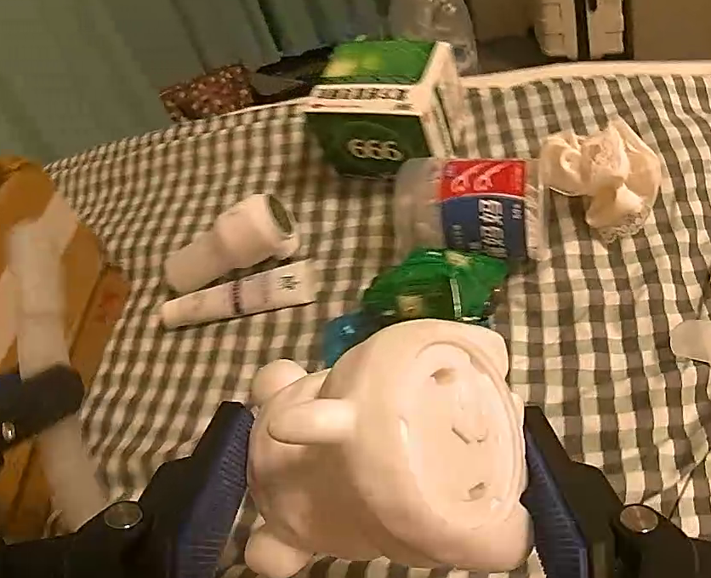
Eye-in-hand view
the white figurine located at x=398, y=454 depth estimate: 9 centimetres
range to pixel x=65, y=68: 105 centimetres
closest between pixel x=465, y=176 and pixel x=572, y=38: Pixel x=465, y=176
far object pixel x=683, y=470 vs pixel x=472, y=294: Pixel x=472, y=294
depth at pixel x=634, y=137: 27 centimetres
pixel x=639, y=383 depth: 24 centimetres
